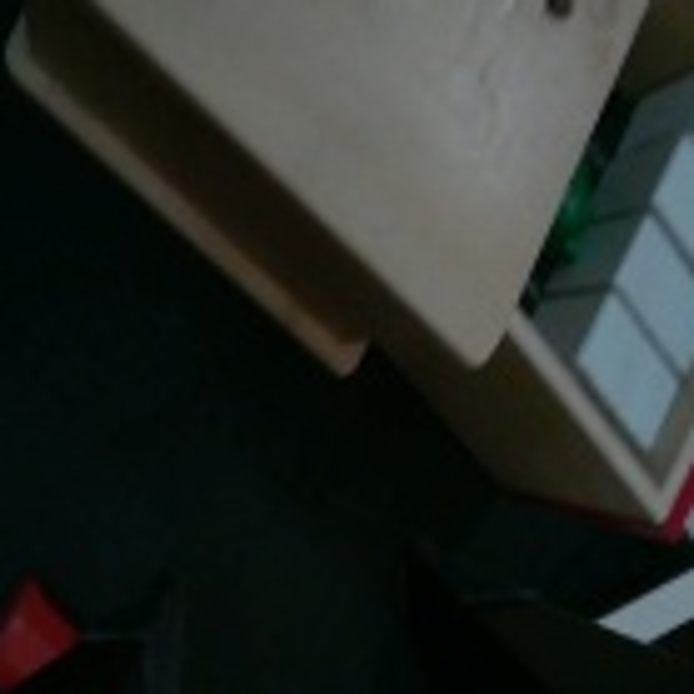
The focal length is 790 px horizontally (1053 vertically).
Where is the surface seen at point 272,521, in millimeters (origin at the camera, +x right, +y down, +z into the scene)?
(-30, 53, 312)

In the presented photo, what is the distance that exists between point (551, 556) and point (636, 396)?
0.123 m

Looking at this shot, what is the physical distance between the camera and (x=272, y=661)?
12.24 inches

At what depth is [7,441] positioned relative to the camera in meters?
0.283

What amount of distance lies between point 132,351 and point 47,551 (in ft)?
0.216

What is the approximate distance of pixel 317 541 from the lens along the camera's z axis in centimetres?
31.8

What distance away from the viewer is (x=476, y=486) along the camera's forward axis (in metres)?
0.340

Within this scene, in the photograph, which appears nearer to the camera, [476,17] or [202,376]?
[476,17]

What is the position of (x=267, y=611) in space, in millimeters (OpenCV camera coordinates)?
(-32, 81, 311)

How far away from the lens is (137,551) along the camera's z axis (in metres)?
0.296

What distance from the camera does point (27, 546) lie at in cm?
28.4

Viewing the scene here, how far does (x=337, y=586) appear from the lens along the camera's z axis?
32.0cm

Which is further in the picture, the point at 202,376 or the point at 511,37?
the point at 202,376

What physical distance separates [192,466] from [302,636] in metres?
0.070

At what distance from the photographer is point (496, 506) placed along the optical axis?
1.126ft

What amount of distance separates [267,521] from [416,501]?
6.5cm
